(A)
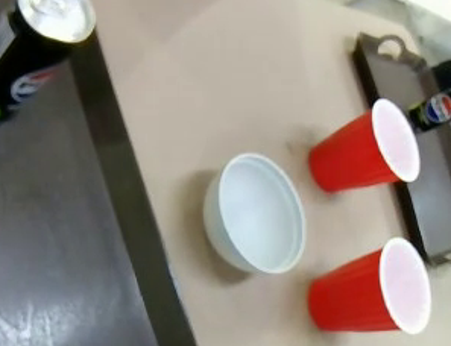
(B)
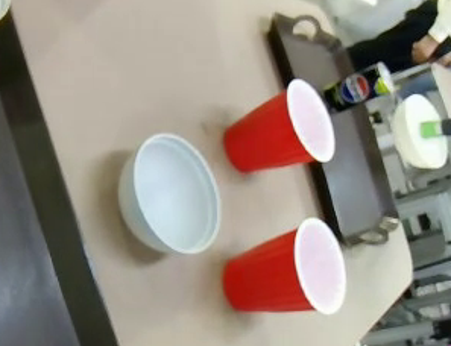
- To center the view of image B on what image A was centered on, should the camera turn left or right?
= left
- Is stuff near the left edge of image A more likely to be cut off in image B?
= yes
